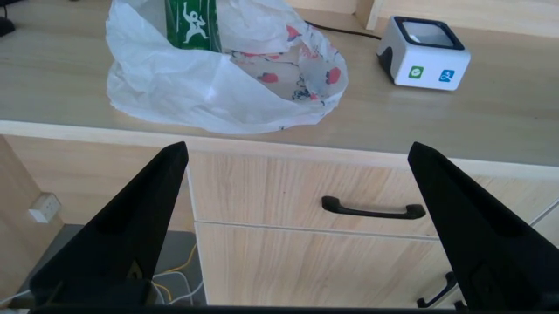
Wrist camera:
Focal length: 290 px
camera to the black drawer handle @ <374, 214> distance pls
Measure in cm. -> 33.6 cm.
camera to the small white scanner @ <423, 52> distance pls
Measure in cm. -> 37.9 cm.
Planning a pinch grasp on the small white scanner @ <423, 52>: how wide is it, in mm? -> Somewhere near 127 mm.
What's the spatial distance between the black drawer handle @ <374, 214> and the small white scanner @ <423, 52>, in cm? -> The distance is about 22.5 cm.
